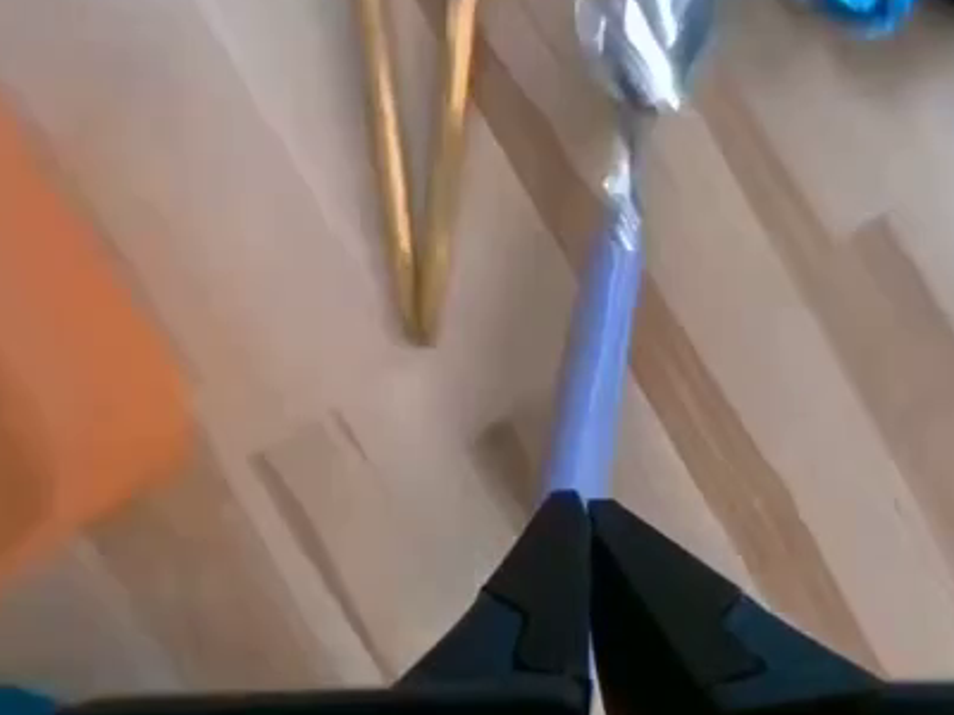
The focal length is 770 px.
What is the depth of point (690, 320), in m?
0.188
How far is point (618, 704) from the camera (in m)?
0.085
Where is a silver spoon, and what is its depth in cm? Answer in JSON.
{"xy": [647, 3], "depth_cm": 17.4}
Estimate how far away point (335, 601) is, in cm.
19.1
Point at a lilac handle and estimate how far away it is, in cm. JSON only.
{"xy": [578, 461], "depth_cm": 18.0}
